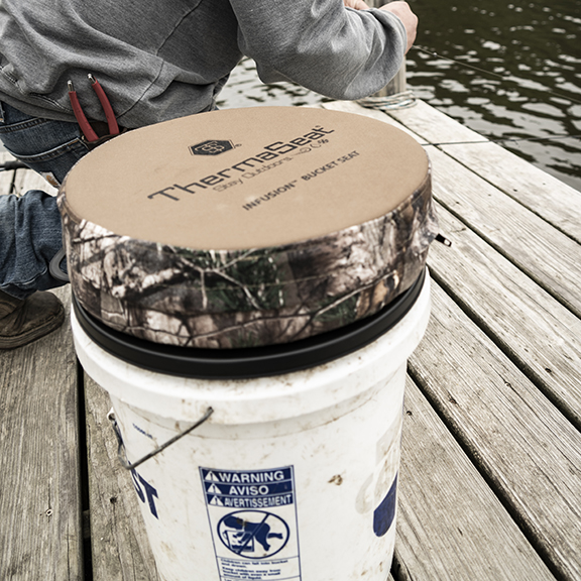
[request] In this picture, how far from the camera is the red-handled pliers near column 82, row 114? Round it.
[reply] 102 centimeters
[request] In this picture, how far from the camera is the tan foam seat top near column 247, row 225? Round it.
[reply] 63 centimeters
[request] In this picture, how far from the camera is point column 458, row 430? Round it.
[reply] 104 centimeters
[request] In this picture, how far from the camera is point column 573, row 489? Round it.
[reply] 96 centimeters
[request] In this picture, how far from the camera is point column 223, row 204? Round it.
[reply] 66 centimeters
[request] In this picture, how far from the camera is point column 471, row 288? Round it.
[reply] 131 centimeters
